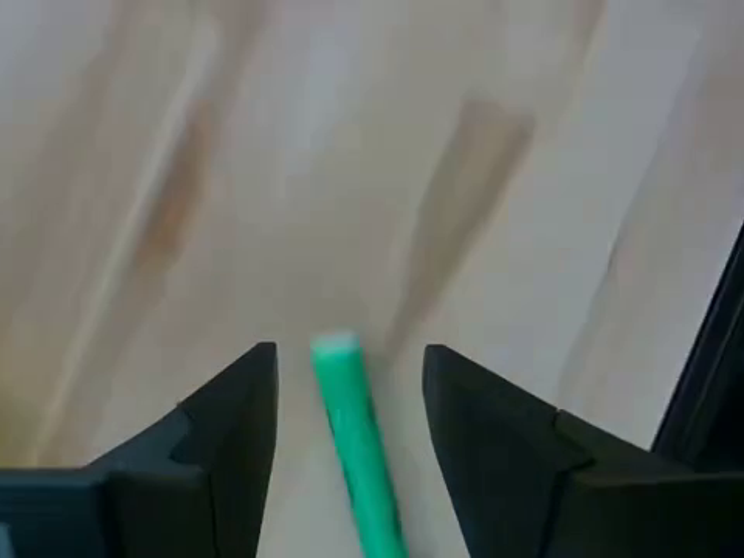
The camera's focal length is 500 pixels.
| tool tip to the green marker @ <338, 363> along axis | 0.065 m |
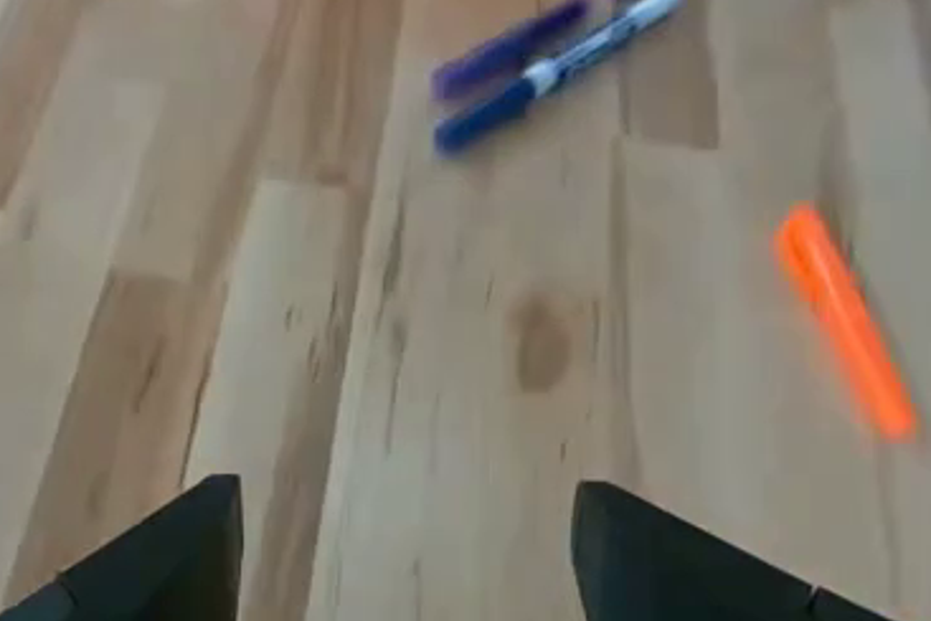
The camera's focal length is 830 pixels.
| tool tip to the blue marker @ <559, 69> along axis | 0.252 m |
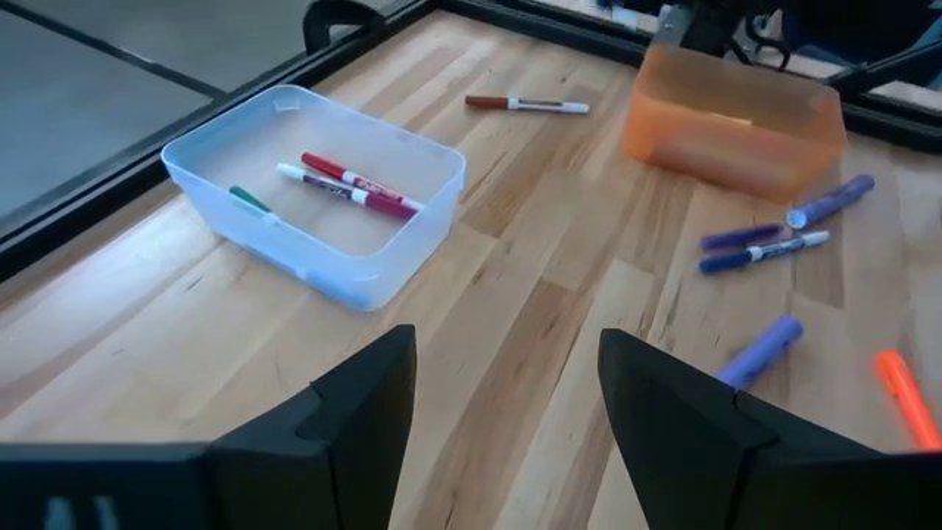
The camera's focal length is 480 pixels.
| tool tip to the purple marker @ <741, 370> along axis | 0.170 m |
